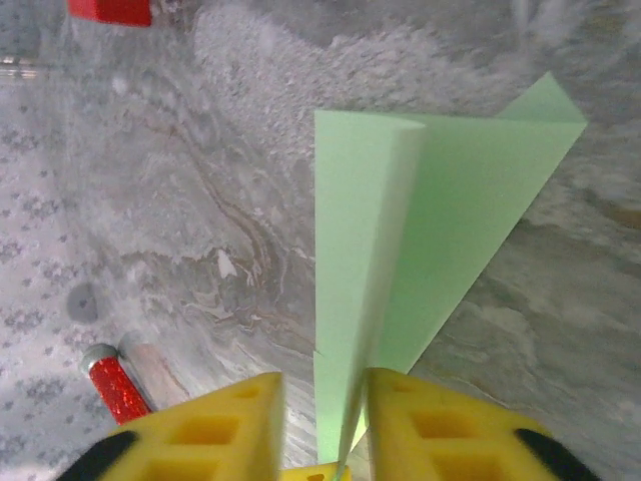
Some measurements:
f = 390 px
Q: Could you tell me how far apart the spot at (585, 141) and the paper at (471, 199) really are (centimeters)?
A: approximately 2.7 centimeters
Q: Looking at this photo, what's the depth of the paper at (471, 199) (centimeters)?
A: approximately 10.1 centimeters
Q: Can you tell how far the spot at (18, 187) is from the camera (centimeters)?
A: approximately 64.0 centimeters
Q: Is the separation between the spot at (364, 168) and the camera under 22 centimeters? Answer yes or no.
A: yes
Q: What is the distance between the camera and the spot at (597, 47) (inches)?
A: approximately 3.1 inches
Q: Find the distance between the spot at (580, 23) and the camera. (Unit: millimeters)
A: approximately 80 millimeters
